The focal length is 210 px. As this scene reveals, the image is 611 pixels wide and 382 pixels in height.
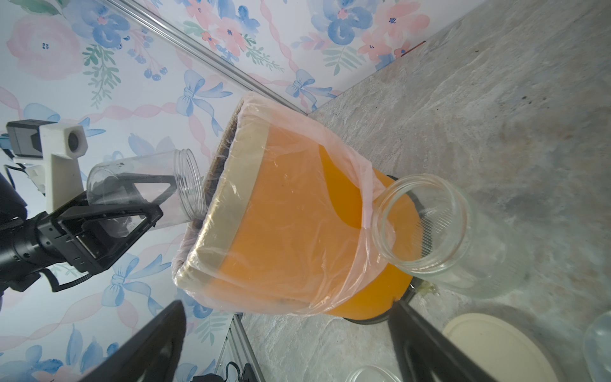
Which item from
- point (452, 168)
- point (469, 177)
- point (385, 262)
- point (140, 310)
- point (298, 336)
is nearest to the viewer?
point (385, 262)

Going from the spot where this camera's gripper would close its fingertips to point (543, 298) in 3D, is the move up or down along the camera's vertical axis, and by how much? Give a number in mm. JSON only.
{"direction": "down", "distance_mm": 33}

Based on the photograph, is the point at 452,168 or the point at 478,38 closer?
the point at 452,168

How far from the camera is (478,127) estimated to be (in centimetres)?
27.0

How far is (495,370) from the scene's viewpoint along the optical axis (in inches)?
7.17

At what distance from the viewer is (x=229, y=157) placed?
17.6 centimetres

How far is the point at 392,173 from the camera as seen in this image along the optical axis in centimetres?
36.4

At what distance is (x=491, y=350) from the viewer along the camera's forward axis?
0.187 m

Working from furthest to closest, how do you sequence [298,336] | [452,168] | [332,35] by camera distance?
[332,35]
[298,336]
[452,168]

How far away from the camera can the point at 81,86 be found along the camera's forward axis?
56.3 cm

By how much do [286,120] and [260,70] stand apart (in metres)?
0.584

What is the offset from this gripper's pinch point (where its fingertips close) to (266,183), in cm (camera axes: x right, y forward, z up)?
(-2.3, 8.6, 5.7)

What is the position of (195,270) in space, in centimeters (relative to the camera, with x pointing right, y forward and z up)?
(-8.4, 18.7, -6.5)

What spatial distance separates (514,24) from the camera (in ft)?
0.904

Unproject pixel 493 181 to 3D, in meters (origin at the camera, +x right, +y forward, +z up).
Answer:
(0.224, 0.238, 0.010)

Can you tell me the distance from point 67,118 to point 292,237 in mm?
709

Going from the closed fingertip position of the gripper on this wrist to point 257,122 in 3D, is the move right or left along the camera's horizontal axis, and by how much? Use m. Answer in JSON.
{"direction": "left", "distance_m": 0.031}

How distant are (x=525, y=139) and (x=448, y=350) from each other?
27.4 cm

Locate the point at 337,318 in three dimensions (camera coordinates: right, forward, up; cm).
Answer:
(7.7, 35.9, -20.0)

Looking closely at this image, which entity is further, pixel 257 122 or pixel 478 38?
pixel 478 38

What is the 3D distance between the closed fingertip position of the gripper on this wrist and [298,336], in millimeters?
402

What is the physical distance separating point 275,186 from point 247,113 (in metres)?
0.067

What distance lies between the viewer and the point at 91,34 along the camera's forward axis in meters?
0.580

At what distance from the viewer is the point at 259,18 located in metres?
0.526

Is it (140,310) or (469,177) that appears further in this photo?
(140,310)

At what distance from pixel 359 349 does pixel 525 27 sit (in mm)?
445

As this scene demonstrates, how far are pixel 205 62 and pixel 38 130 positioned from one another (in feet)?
1.980
